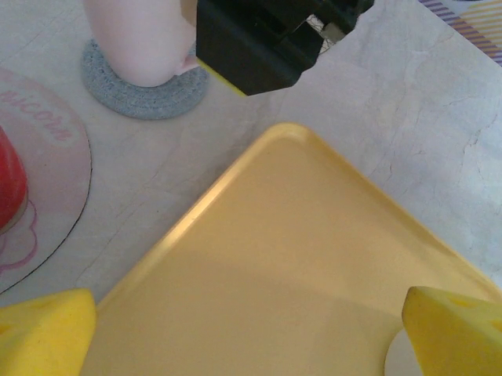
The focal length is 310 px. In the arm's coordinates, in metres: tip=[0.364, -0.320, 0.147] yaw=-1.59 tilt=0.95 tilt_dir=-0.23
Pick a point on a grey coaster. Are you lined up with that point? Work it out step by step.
Grey coaster: at (149, 90)
Spot straight below the gripper: (195, 324)
Gap right in the picture: about -0.051 m
Gap up in the picture: about 0.175 m
Picture right, in the arm's axes = (cos(yaw), sin(yaw)) = (cos(-1.59), sin(-1.59)) = (-0.019, -1.000)
Picture up, in the arm's axes = (-sin(yaw), cos(yaw)) = (1.000, -0.019)
Move = gap right * picture right + gap up * picture up = -0.051 * (-0.019, -1.000) + 0.175 * (1.000, -0.019) = (0.176, 0.048) m
Target = tip + move = (0.364, -0.320) + (0.176, 0.048) = (0.540, -0.272) m
Distance to move = sqrt(0.176^2 + 0.048^2) = 0.182 m
Lined up (within 0.02 m)? 0.182 >= 0.02, so no
